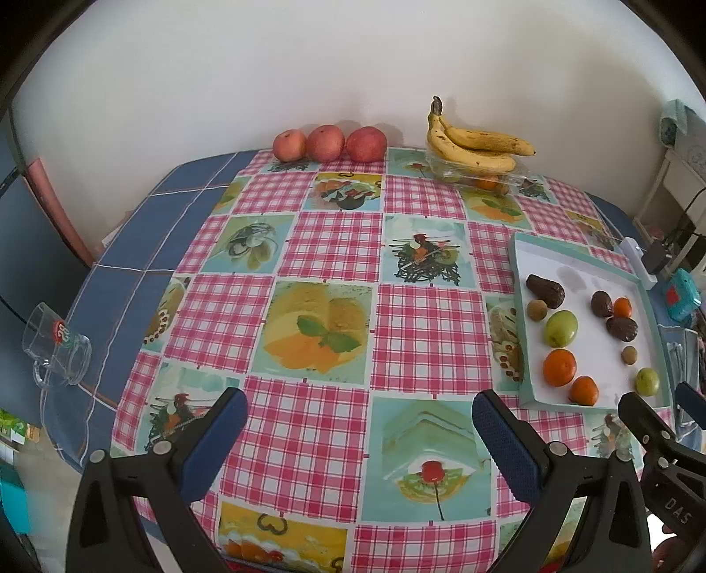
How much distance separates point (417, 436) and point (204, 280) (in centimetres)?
31.1

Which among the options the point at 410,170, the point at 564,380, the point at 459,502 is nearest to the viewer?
the point at 459,502

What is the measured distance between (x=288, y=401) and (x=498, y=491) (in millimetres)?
211

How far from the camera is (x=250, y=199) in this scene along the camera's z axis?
0.403 m

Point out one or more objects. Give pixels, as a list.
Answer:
- glass mug [58,347]

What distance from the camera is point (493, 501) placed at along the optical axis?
0.171m

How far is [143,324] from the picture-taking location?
281 millimetres

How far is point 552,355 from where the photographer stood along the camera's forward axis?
222mm

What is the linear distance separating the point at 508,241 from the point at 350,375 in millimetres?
289

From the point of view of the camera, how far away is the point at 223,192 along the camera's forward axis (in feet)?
1.406

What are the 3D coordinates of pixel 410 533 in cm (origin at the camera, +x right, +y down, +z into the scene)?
(4.4, 18.2, 16.2)

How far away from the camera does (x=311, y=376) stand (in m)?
0.247

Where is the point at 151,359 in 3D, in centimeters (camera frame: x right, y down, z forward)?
(-24.9, 5.9, 25.4)

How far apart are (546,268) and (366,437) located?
0.321 metres

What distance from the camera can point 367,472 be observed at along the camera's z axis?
0.196 meters

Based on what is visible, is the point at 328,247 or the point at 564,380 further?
the point at 328,247

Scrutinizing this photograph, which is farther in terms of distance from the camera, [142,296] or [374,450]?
[142,296]

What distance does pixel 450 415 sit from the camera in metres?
0.223
